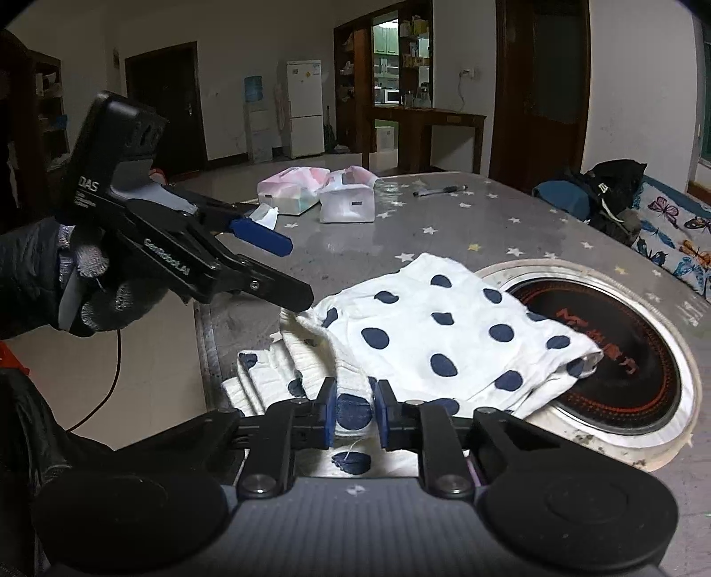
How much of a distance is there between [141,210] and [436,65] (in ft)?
11.20

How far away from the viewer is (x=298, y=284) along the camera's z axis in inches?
7.58

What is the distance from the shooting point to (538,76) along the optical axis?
6.022 feet

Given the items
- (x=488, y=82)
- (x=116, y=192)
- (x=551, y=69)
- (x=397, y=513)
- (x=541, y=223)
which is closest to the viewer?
(x=397, y=513)

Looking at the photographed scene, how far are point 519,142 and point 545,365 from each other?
280.9 centimetres

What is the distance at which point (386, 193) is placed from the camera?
62.9cm

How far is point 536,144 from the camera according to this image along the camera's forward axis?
2.11m

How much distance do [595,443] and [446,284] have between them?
192mm

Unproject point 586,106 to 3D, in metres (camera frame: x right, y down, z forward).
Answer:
(1.541, -1.335, 1.481)

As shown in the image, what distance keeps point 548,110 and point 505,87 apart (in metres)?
0.39

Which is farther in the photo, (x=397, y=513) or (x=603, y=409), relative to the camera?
(x=603, y=409)

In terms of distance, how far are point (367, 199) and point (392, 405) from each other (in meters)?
0.42

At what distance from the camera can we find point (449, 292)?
0.28m

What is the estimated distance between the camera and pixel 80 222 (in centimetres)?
16.0

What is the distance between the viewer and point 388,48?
348.7cm

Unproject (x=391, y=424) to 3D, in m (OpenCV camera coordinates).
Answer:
(0.011, 0.034, 0.092)

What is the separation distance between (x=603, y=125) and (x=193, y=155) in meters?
4.64

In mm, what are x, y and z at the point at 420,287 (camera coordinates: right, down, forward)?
(58, -17, 287)

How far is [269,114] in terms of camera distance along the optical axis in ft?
12.85

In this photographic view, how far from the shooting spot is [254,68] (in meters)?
3.54

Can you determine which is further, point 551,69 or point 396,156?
point 396,156

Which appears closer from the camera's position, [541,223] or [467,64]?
[541,223]

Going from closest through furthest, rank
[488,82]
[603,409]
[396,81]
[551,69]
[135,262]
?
[135,262], [603,409], [551,69], [488,82], [396,81]
